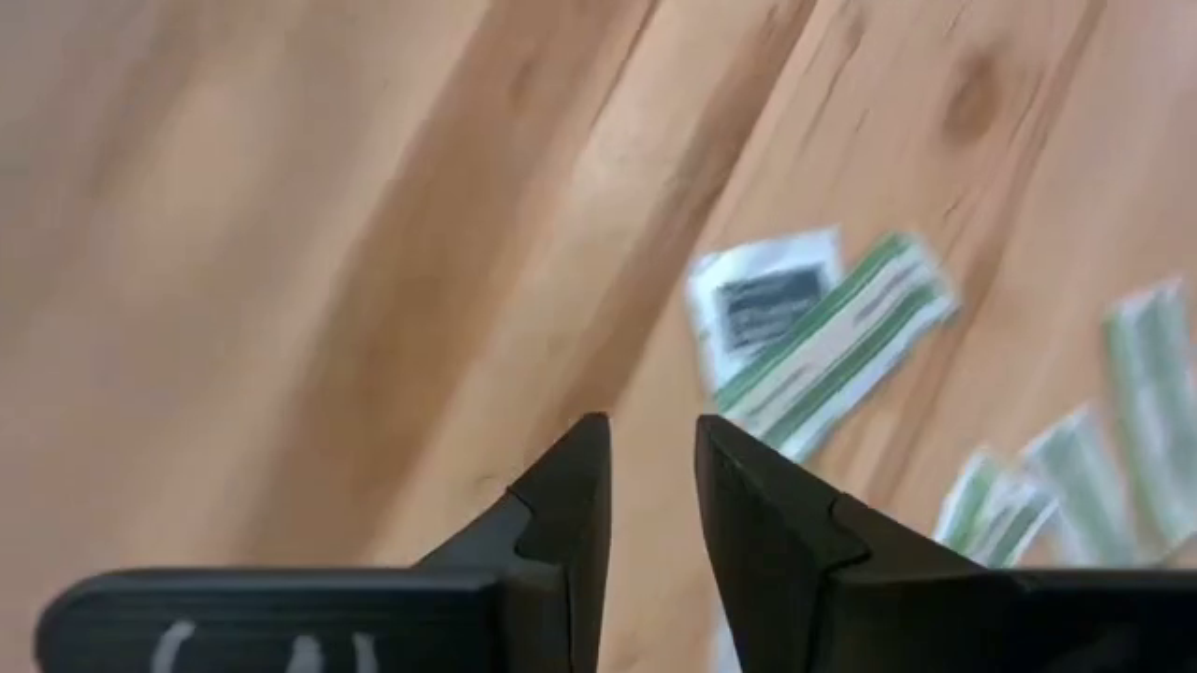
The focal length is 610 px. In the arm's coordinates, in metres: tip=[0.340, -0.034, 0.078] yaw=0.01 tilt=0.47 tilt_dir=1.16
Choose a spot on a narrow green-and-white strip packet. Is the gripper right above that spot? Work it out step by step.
Narrow green-and-white strip packet: at (999, 507)
Where the gripper would land: (586, 424)
Offset right in the image ≈ 0.147 m
Offset up in the image ≈ -0.031 m
Image right, in the arm's axes = (cos(yaw), sin(yaw)) = (cos(0.01), sin(0.01)) = (1.000, 0.010)
Image up, in the arm's axes = (-sin(yaw), cos(yaw)) = (-0.010, 1.000)
Move = offset right * image right + offset up * image up = 0.147 * (1.000, 0.010) + (-0.031) * (-0.010, 1.000) = (0.147, -0.030) m
New position = tip + move = (0.340, -0.034) + (0.147, -0.030) = (0.487, -0.064) m
Distance to move = sqrt(0.147^2 + (-0.030)^2) = 0.150 m
Lined up (within 0.02 m)? 0.150 >= 0.02, so no
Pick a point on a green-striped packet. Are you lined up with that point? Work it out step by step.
Green-striped packet: at (1067, 455)
Where the gripper would land: (586, 424)
Offset right in the image ≈ 0.175 m
Offset up in the image ≈ -0.014 m
Image right, in the arm's axes = (cos(yaw), sin(yaw)) = (cos(0.01), sin(0.01)) = (1.000, 0.010)
Image up, in the arm's axes = (-sin(yaw), cos(yaw)) = (-0.010, 1.000)
Move = offset right * image right + offset up * image up = 0.175 * (1.000, 0.010) + (-0.014) * (-0.010, 1.000) = (0.175, -0.012) m
New position = tip + move = (0.340, -0.034) + (0.175, -0.012) = (0.515, -0.046) m
Distance to move = sqrt(0.175^2 + (-0.012)^2) = 0.175 m
Lined up (within 0.02 m)? 0.175 >= 0.02, so no
